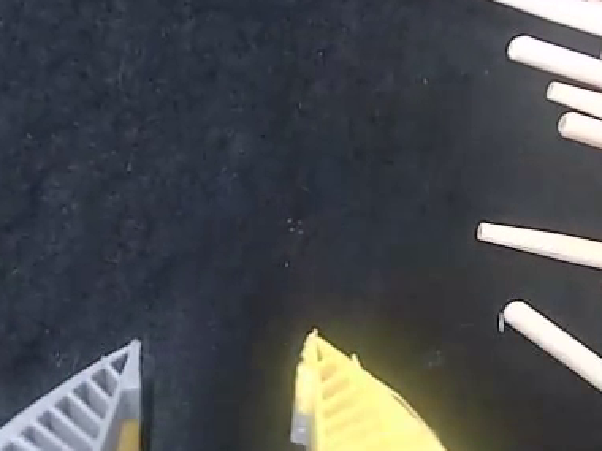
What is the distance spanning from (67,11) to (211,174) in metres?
0.050

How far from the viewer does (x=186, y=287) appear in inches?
6.26

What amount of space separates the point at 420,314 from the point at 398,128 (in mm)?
42

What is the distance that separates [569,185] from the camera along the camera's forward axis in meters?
0.172

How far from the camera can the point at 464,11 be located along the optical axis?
0.173 meters

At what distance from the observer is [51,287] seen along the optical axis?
0.508 ft

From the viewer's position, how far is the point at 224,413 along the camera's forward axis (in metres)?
0.157

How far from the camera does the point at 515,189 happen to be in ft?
0.558

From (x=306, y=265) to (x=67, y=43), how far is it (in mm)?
74

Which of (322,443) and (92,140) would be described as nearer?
(322,443)

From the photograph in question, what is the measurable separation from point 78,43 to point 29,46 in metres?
0.011

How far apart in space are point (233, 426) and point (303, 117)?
0.234 feet

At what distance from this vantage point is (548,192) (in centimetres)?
17.1

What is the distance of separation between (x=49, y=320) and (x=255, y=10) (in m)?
0.085

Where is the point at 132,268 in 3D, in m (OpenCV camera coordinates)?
(-0.038, 0.009, 0.158)

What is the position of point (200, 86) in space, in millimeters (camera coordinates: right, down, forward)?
(-23, -32, 164)

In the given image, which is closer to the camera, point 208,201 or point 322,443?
point 322,443

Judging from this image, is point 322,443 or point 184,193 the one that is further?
point 184,193

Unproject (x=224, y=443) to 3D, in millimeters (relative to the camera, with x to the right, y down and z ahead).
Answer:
(-17, 48, 157)

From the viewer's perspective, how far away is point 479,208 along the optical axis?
16.9 cm

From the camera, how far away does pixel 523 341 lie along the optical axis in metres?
0.167
